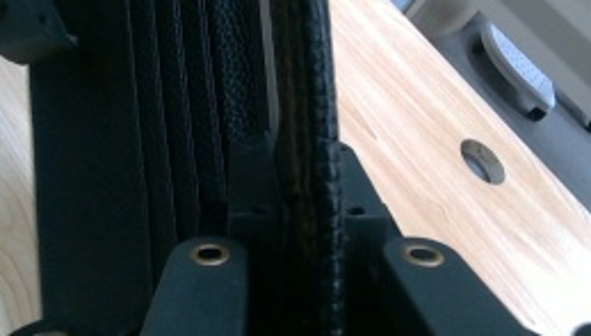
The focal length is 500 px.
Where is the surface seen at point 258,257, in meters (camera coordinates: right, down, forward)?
(-0.006, 0.014, 0.078)

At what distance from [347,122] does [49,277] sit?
28.0 cm

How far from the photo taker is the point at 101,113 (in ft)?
0.54

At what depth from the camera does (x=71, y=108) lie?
0.555 feet

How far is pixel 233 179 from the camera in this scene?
88mm

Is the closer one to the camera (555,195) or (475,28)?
(555,195)

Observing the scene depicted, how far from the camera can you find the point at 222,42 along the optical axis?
5.62 inches

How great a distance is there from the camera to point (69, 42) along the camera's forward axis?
165 millimetres

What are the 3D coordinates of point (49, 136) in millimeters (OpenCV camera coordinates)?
(-90, -12, 173)

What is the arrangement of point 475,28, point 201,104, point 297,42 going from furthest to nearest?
point 475,28 > point 201,104 > point 297,42

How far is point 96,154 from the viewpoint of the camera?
163 mm

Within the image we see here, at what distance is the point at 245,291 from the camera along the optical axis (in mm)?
64

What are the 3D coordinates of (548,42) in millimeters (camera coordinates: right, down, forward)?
(641, -322, 1315)

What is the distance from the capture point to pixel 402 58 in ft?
1.67

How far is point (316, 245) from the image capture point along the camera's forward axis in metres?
0.07

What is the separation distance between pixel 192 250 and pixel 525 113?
1946mm

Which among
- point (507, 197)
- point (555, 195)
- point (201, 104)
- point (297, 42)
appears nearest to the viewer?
point (297, 42)

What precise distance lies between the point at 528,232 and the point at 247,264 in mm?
418

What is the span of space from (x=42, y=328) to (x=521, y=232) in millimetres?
433

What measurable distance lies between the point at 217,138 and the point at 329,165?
74 millimetres

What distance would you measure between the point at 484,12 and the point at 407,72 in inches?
40.52

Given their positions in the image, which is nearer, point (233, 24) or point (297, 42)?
point (297, 42)
